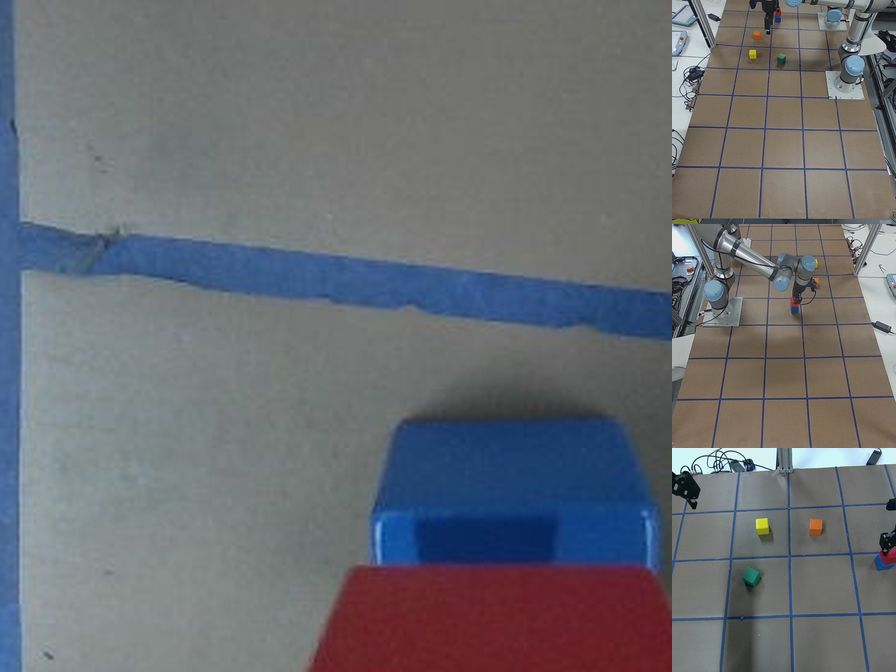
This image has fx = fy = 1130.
How far is the blue block at x=512, y=498 from where the picture was taken?
(a) 72.6 cm
(b) 139.8 cm
(c) 19.6 cm
(d) 37.8 cm
(c) 19.6 cm
How far is the surface at x=500, y=641 from where the picture was taken?
(a) 6.7 cm
(b) 10.1 cm
(c) 15.2 cm
(c) 15.2 cm
How far is the surface at x=273, y=220 from where the picture was taken?
(a) 16.3 cm
(b) 23.4 cm
(b) 23.4 cm
How far is the surface at x=453, y=17 from where the picture was taken?
(a) 22.1 cm
(b) 39.3 cm
(a) 22.1 cm
How far is the surface at x=480, y=463 from where the picture was taken?
(a) 21.4 cm
(b) 31.5 cm
(a) 21.4 cm
